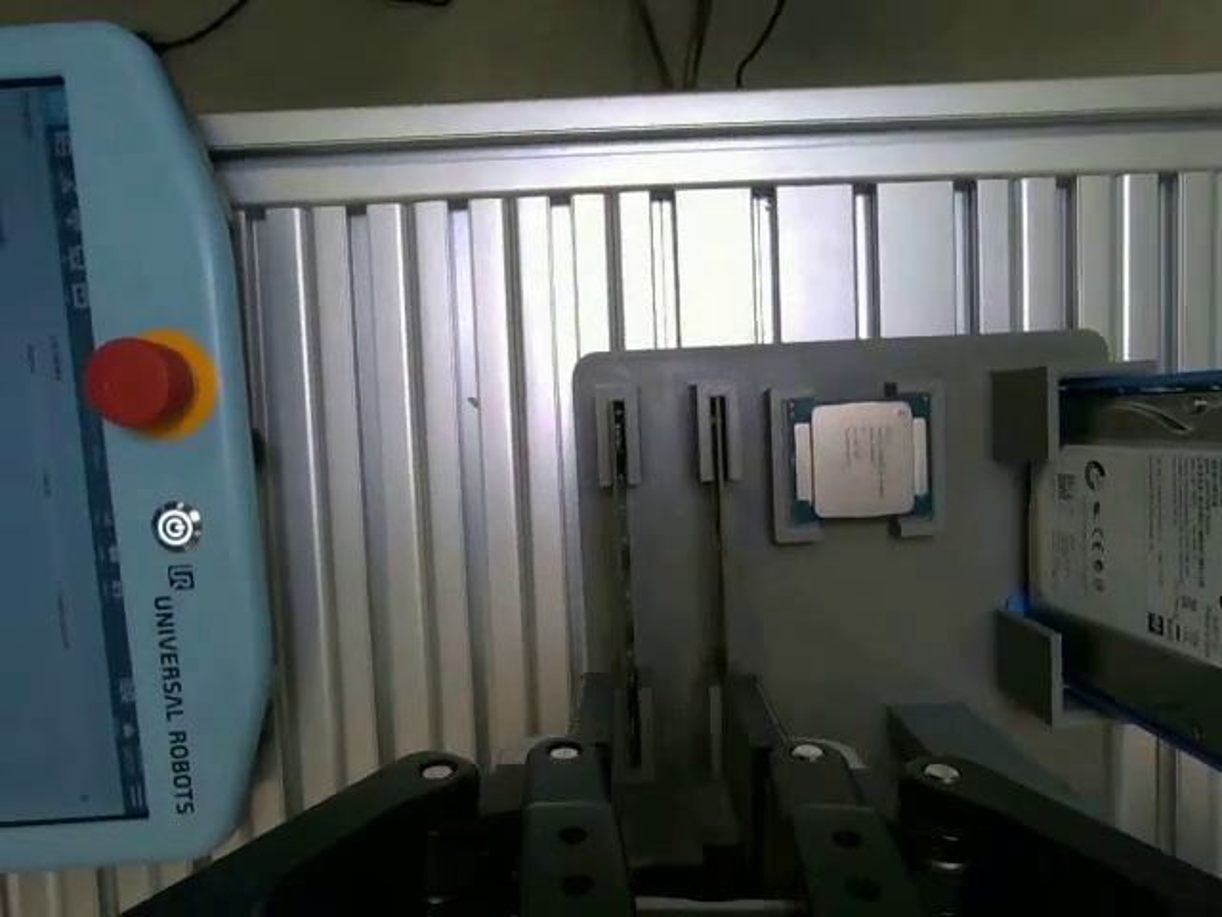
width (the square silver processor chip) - 38 mm
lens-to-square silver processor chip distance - 275 mm
